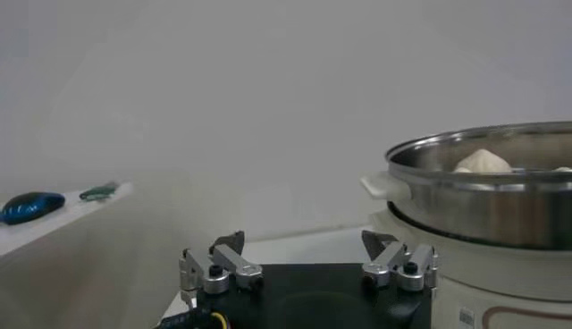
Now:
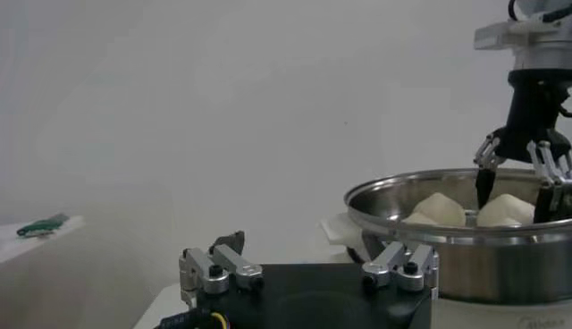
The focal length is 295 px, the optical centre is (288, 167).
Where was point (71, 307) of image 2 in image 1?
[128, 265]
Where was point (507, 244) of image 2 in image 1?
[562, 189]
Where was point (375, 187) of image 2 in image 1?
[417, 146]
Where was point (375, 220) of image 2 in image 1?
[419, 172]
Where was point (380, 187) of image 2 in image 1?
[421, 146]
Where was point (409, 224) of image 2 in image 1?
[455, 174]
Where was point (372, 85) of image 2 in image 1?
[410, 43]
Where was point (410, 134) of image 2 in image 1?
[451, 93]
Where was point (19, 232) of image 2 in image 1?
[81, 196]
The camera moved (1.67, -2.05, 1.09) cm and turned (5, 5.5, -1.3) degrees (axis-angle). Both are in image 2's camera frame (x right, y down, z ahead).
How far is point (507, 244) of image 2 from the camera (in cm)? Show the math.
In image 1: (562, 189)
Lens distortion: small
Corrected for the turn = (562, 189) rotated by (-5, -5.5, 1.3) degrees = (515, 218)
Shift in y = 218 − 244 = -26 px
Pixels from centre = 218 − 167 = 51 px
Depth = (focal length × move down − pixels from centre × move ahead) / shift = (295 × (-2.05) − 51 × 1.09) / (-26) = (-604.75 − 55.59) / (-26) = -660.34 / (-26) = 25.4 cm
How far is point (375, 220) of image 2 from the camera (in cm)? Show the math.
In image 1: (419, 172)
Lens distortion: small
Corrected for the turn = (419, 172) rotated by (-5, -5.5, 1.3) degrees = (387, 200)
Shift in y = 200 − 220 = -20 px
Pixels from centre = 200 − 167 = 33 px
Depth = (focal length × move down − pixels from centre × move ahead) / shift = (295 × (-2.05) − 33 × 1.09) / (-20) = (-604.75 − 35.97) / (-20) = -640.72 / (-20) = 32.0 cm
